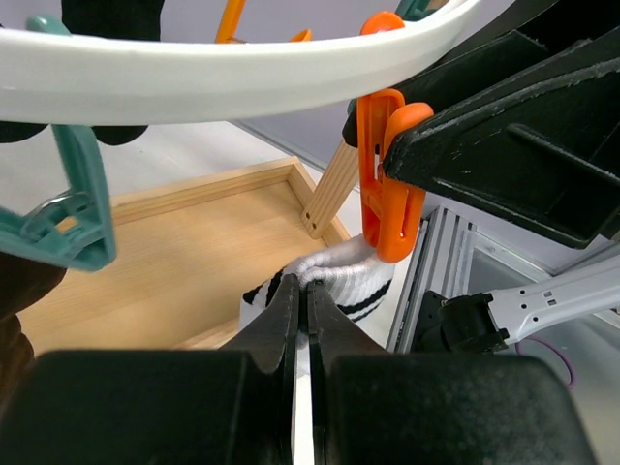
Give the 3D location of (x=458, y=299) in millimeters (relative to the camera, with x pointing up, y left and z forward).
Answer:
(-84, -193, 495)

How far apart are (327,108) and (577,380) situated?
64.6cm

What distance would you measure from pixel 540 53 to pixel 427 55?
0.050 m

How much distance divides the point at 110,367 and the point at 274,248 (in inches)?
22.06

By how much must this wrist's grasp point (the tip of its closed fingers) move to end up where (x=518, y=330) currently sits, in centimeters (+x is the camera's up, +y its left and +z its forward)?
(-9.3, -24.8, 29.5)

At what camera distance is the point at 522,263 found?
76.8cm

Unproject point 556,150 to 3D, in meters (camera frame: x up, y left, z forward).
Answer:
(0.025, -0.073, 0.111)

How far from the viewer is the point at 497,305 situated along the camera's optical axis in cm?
46.3

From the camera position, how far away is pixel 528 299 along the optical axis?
44.9cm

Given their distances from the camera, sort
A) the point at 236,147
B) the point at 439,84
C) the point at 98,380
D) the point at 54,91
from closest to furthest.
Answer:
the point at 98,380 < the point at 54,91 < the point at 439,84 < the point at 236,147

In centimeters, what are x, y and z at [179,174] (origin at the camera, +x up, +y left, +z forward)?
(10.0, 21.5, 61.5)

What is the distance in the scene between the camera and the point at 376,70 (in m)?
0.094

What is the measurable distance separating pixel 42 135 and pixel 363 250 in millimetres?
625

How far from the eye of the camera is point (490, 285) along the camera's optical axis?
0.715 meters

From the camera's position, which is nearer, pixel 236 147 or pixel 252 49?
pixel 252 49

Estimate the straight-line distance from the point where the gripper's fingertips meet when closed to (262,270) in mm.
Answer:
424

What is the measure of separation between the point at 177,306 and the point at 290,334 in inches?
17.71

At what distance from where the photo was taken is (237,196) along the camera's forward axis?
62.1 centimetres

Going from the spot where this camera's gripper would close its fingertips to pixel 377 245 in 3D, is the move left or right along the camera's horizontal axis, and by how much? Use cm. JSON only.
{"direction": "right", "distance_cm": 2.5}

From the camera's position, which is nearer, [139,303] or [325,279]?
[325,279]

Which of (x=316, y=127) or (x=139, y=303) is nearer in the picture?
(x=139, y=303)

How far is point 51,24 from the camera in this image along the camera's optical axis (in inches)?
2.41

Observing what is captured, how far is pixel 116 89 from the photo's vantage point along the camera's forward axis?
0.065 metres

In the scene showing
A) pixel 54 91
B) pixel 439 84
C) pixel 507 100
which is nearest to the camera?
pixel 54 91

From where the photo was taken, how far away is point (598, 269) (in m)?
0.430

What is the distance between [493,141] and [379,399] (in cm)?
9.6

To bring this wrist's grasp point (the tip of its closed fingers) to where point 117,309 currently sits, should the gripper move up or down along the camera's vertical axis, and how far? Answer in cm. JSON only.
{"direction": "down", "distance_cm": 7.3}
